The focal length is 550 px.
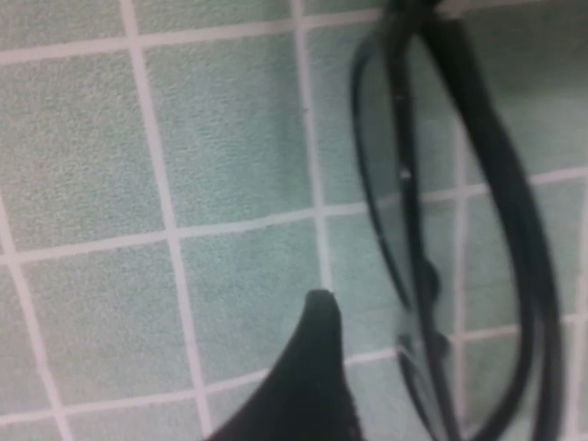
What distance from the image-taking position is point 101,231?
142mm

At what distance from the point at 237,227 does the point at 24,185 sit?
0.053 metres

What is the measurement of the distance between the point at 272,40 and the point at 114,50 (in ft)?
0.122

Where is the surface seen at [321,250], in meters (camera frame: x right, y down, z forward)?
(0.010, 0.007, 0.154)

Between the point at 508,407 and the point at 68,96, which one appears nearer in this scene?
the point at 68,96

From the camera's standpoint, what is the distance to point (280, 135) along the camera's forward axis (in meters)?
0.142

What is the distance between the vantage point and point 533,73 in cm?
14.8

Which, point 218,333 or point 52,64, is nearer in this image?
point 52,64

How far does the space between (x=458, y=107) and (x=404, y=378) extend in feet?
0.273

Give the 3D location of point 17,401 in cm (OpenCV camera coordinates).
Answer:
(-7.4, 4.8, 15.4)

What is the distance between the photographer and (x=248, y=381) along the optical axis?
0.164 meters

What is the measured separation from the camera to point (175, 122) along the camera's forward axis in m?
0.137

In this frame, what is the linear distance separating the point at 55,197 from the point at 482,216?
11.6 centimetres

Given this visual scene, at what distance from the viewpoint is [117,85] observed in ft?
0.434

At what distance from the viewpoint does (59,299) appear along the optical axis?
5.77 inches

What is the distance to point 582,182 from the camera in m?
0.161

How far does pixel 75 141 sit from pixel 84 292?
0.132ft

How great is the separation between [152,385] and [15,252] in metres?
0.052

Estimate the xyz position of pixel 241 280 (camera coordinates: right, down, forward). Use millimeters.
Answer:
(-12, 15, 153)

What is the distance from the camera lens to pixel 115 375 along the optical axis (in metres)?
0.156

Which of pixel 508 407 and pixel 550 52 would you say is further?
pixel 508 407
